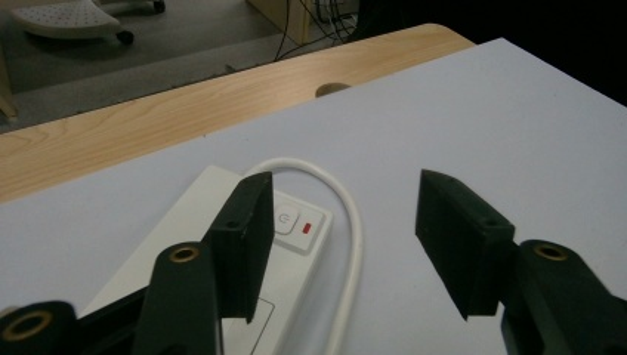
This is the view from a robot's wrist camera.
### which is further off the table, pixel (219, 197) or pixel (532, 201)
Pixel (219, 197)

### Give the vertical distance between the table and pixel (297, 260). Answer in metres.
0.025 m

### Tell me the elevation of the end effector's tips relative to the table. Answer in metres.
0.089 m

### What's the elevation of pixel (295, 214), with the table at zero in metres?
0.027 m

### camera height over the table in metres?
0.181 m

